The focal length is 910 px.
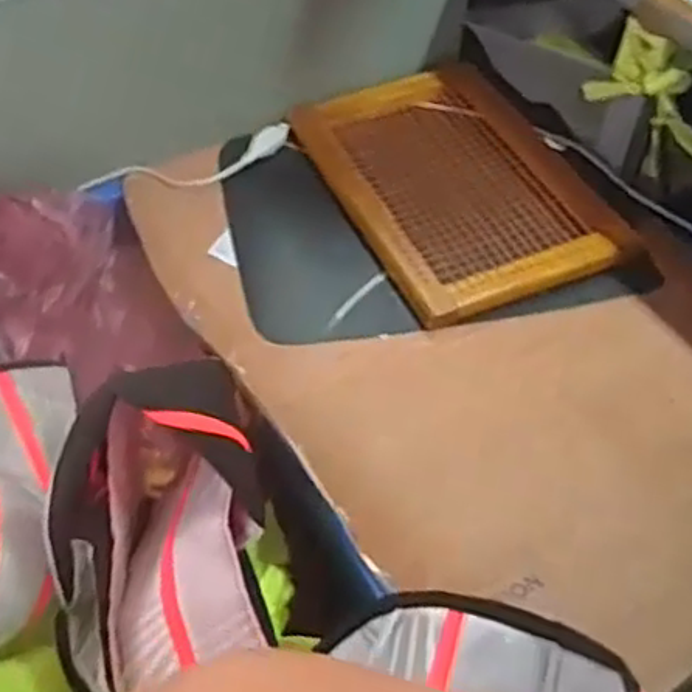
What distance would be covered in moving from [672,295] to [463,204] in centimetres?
21.7

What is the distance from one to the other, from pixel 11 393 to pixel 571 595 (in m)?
0.511

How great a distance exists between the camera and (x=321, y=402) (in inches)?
31.95

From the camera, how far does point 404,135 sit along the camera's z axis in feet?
3.280

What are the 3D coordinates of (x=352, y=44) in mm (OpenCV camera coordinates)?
(6, -337, 989)

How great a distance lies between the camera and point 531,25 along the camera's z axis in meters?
1.293

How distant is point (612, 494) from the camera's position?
2.509ft

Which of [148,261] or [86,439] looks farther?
[148,261]

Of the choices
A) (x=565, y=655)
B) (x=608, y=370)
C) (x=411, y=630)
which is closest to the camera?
(x=565, y=655)

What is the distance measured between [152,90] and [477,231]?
1.186 ft

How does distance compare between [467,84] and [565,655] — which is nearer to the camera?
[565,655]

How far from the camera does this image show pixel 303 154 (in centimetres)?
99.6

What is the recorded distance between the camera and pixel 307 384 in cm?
82.3

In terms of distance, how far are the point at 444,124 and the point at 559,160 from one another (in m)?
0.129

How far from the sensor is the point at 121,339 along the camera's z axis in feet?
2.960

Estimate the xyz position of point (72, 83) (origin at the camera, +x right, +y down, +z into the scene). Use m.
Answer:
(-0.266, -0.256, 0.837)

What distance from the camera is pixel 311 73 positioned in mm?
986

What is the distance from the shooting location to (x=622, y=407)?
2.628 ft

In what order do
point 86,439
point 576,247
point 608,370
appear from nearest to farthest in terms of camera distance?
point 86,439 < point 608,370 < point 576,247

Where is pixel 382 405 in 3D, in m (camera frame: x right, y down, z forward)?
(0.029, 0.049, 0.806)

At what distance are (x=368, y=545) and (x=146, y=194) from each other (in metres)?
0.438

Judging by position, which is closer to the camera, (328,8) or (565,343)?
(565,343)

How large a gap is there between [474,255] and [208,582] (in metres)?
0.414
